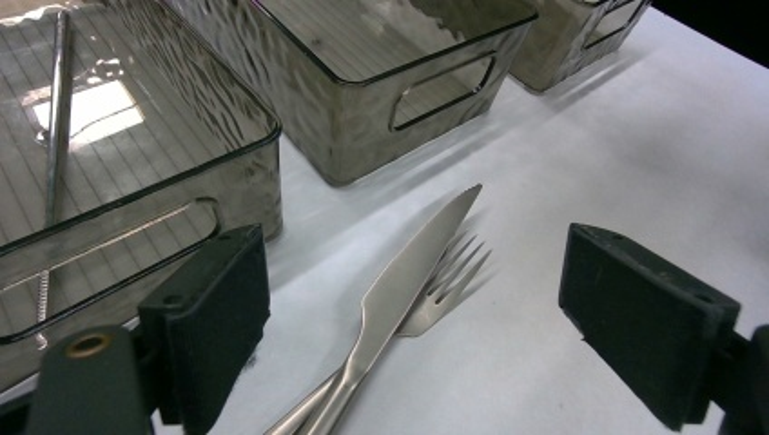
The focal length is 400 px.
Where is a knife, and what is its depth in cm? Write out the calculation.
Pixel: (390, 294)
Opposite edges: (367, 295), (404, 318)
Size in pixels = √((404 - 367)² + (318 - 295)²) = 44 px
Actual size ≈ 2.0 cm
Depth = focal length · actual size / size in pixels = 400 · 2.0 / 44 = 18.2 cm
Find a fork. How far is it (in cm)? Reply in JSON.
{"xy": [439, 298], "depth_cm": 20.7}
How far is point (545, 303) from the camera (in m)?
0.215
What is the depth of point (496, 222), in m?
0.243
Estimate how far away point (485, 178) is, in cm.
26.2
